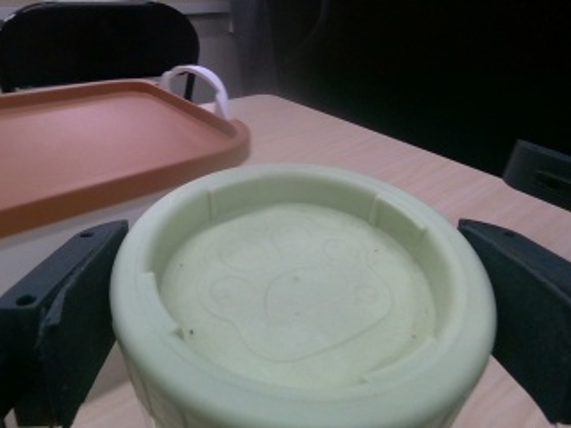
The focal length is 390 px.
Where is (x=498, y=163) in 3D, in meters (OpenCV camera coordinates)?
(0.568, -0.136, 1.082)

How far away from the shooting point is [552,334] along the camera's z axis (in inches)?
2.77

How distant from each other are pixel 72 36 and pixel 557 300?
3.021ft

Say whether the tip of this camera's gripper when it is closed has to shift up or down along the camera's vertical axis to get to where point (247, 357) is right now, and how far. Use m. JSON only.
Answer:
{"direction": "down", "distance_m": 0.020}

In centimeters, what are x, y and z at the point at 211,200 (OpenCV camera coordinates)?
(-1.9, -0.3, 9.9)

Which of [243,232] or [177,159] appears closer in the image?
[243,232]

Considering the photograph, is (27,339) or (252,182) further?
(252,182)

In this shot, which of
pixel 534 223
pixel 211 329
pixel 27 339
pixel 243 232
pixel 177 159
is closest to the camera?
pixel 27 339

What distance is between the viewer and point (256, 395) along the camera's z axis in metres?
0.055

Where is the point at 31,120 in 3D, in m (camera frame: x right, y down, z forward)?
(-0.172, -0.063, 0.247)

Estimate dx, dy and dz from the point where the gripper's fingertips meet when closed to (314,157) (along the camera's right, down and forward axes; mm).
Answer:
(32, -71, 331)

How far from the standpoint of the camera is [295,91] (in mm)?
1572

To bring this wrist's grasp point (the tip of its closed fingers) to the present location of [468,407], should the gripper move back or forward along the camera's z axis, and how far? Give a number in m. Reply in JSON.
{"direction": "forward", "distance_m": 0.082}

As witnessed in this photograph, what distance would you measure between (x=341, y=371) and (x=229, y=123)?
0.613ft

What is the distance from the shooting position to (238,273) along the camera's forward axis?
88 mm

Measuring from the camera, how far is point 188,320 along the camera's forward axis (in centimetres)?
7.8

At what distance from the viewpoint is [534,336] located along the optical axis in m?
0.074

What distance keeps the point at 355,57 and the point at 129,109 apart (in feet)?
4.156

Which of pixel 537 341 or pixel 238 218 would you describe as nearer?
pixel 537 341

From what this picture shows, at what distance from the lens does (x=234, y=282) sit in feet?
0.283

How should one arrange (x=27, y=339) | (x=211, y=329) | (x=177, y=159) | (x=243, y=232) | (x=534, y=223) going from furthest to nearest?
(x=534, y=223), (x=177, y=159), (x=243, y=232), (x=211, y=329), (x=27, y=339)

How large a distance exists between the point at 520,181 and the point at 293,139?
0.308 meters

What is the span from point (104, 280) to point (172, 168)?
11.0cm

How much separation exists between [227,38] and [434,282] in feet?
5.873

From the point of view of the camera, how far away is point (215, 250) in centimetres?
9.3

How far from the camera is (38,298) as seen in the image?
59mm

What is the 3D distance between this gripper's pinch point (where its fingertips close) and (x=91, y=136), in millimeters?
172
